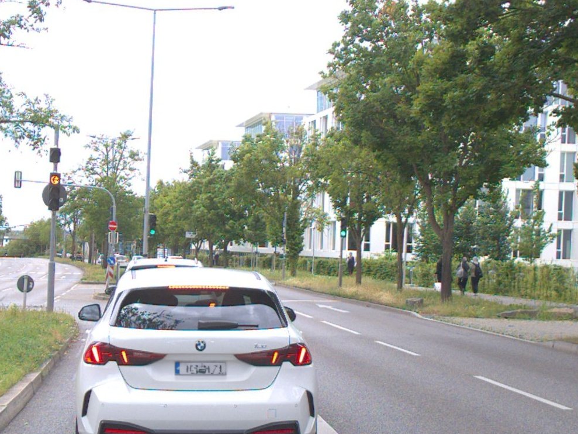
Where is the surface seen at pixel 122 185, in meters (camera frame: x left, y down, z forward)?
(11.65, -2.13, 65.45)

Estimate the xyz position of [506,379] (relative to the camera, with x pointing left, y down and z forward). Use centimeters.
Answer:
(-295, 212, 1312)

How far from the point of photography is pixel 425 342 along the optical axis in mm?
19298

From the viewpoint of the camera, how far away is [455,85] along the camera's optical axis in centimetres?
2007

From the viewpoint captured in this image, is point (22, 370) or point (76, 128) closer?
point (22, 370)

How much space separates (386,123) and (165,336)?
2840 cm

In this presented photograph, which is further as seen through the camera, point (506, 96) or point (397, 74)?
point (397, 74)

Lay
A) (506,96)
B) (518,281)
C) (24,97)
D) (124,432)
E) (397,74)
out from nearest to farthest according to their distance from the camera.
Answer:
(124,432)
(24,97)
(506,96)
(397,74)
(518,281)

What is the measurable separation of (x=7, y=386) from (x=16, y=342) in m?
4.01

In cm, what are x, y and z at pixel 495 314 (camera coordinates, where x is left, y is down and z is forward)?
(-597, 271, 2817)

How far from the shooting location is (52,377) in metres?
12.3

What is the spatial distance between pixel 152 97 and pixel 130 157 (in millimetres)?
39232

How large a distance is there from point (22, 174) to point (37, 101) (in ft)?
143

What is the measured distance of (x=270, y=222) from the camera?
7411cm

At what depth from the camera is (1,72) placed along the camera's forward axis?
15.3 m

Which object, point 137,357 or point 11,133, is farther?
point 11,133

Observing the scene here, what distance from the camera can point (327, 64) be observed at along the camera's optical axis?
112 feet

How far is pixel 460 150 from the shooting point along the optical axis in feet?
110

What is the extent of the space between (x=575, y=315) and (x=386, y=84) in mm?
8907

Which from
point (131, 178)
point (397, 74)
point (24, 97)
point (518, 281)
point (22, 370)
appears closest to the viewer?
point (22, 370)

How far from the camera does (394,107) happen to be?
3432 cm

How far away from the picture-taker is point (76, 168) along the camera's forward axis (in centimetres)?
7709

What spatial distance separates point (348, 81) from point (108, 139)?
4686 centimetres
